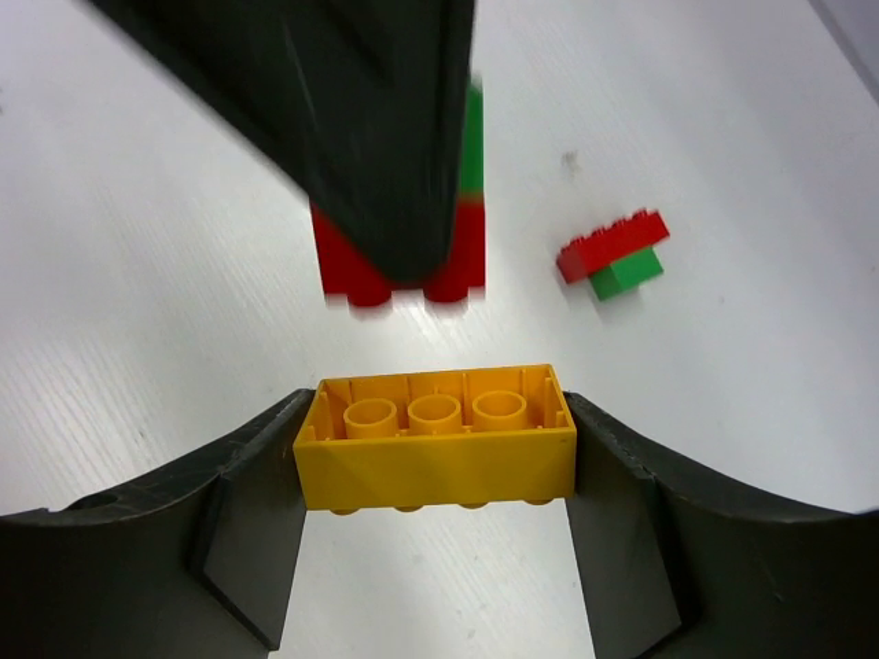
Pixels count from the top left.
Query: If a sonar at the camera pinged, whose echo would come back first, the lego near (477, 438) or the green brick near (626, 273)?
[1] the lego
[2] the green brick
Result: 1
Query: If the camera were level and pointing due north, would the green brick near (626, 273) be toward the east or west?
[1] east
[2] west
Result: 1
Query: Sorting the lego near (477, 438) and the green brick near (626, 273) by pixel row counted from the top, largest first, which ends up first in the list: the lego near (477, 438) or the green brick near (626, 273)?
[1] the lego
[2] the green brick
Result: 1
Query: Which way in the image would the green brick near (626, 273) need to slide to cover the lego near (477, 438), left or right?
[1] right
[2] left
Result: 2
